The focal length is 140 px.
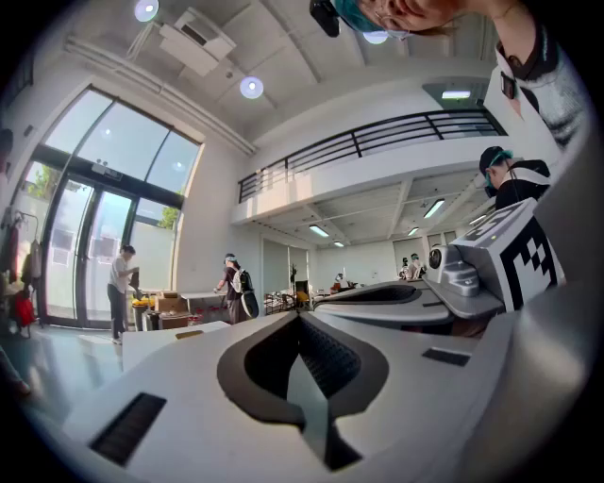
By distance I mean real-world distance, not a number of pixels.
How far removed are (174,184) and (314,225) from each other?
3611mm

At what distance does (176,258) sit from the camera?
2.26 metres

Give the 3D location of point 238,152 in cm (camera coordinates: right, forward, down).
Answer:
(-191.3, 389.4, -272.8)

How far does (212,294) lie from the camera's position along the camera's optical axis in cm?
234.6

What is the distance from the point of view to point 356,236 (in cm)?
609.2

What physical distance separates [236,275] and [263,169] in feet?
8.69

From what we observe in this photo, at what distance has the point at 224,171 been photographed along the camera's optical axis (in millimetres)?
3442

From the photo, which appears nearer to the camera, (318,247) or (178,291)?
(178,291)

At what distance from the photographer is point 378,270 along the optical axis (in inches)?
230.28

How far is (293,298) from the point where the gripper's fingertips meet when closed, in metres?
5.43

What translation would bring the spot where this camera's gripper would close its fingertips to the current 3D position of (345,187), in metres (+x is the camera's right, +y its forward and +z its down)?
(0.718, 1.970, -0.853)

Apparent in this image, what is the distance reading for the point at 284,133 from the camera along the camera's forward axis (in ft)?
11.41

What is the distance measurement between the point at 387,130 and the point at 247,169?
12.391 feet

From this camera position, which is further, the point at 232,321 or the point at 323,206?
the point at 323,206

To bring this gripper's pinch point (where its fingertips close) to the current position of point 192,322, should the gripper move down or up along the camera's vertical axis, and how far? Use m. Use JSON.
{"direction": "down", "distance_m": 1.128}

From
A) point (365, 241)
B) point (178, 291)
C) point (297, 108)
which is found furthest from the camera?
point (365, 241)

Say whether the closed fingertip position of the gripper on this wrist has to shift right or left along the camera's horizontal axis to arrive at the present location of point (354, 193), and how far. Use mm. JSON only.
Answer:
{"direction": "right", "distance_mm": 1180}

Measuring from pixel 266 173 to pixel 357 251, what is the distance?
5.17 meters

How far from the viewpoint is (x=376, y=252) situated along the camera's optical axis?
19.749ft

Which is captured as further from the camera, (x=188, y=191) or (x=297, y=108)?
(x=297, y=108)

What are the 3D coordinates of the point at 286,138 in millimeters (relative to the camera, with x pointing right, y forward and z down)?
(-340, 3380, -2724)

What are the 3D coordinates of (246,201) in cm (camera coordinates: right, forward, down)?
(-126.1, 326.8, -90.2)

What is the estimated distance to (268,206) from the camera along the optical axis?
2863mm

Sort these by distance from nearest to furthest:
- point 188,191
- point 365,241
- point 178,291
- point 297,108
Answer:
point 178,291 < point 188,191 < point 297,108 < point 365,241

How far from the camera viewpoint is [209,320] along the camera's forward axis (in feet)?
6.90

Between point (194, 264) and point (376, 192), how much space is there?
13.596ft

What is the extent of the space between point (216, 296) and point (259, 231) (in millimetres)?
2466
